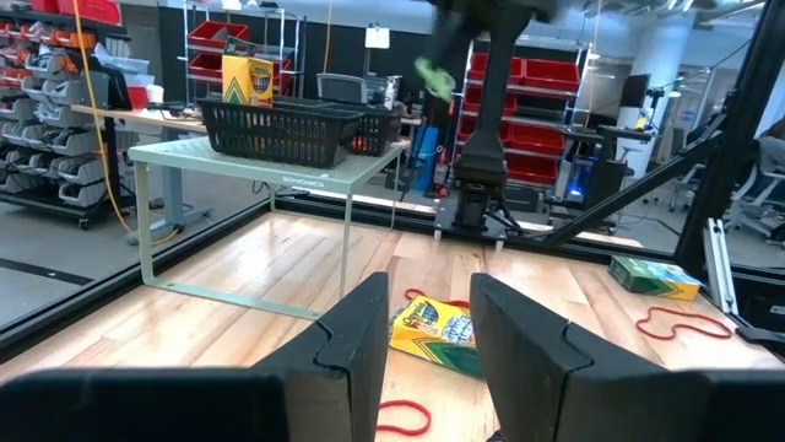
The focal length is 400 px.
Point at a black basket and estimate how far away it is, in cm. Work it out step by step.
Position in the image: (285, 134)
Endpoints: (205, 124), (351, 141)
Size in the image = sqrt((351 - 205)**2 + (141 - 124)**2) = 147 px
Real size ~ 15.4 cm
Distance = focal length * real size / size in the image = 400 * 15.4 / 147 = 41.9 cm
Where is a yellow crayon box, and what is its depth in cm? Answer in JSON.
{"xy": [432, 333], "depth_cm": 37.6}
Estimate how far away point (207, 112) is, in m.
0.39
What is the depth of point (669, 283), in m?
0.57
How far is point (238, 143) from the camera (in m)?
0.40
